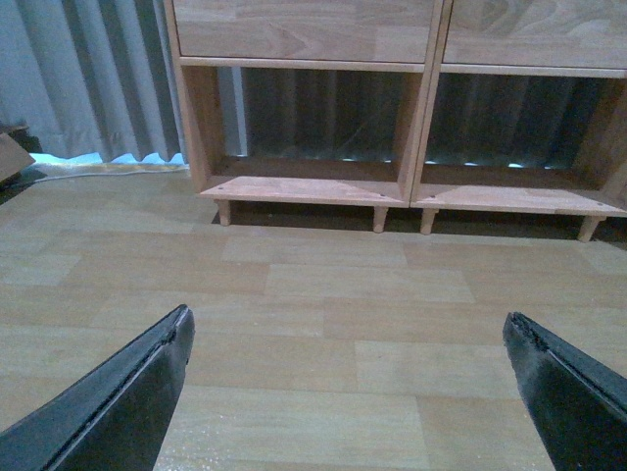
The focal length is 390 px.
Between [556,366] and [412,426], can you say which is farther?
[412,426]

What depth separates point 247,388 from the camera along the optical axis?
0.695 metres

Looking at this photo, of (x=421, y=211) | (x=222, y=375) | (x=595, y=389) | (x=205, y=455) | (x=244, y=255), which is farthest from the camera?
(x=421, y=211)

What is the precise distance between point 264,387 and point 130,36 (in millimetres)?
1239

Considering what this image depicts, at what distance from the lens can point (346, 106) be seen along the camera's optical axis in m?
1.357

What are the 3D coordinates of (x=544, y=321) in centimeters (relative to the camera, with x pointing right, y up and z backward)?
(50.8, -17.7, -85.2)

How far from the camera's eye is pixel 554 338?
0.087 meters

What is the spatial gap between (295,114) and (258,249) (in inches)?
22.44

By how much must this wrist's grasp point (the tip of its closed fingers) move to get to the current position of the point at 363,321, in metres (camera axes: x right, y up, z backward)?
(0.100, -0.152, -0.739)

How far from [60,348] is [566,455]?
88.4cm

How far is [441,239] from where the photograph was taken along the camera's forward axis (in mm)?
1124

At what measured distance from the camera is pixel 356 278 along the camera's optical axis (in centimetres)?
96.9

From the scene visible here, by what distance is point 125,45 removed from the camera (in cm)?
134.8

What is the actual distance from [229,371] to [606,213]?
1102 mm

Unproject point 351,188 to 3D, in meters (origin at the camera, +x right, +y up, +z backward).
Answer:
(0.116, 0.158, -1.197)

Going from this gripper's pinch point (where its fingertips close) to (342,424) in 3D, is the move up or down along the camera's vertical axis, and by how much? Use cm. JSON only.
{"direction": "down", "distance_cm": 28.0}

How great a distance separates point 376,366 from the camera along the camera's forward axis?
740mm

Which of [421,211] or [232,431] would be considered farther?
[421,211]

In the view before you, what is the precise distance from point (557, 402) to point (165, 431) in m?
0.086

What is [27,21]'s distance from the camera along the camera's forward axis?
127.7 centimetres

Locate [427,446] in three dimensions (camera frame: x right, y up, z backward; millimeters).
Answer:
(180, -323, -609)

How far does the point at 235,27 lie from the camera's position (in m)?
0.875

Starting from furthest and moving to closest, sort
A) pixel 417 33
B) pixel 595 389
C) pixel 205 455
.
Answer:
pixel 417 33 → pixel 205 455 → pixel 595 389

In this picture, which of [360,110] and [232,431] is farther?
[360,110]

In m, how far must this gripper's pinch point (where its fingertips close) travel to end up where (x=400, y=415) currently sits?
0.631

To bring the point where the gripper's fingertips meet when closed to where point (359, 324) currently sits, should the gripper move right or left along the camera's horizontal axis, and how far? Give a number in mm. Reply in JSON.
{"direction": "right", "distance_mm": 89}

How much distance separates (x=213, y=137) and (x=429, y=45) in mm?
679
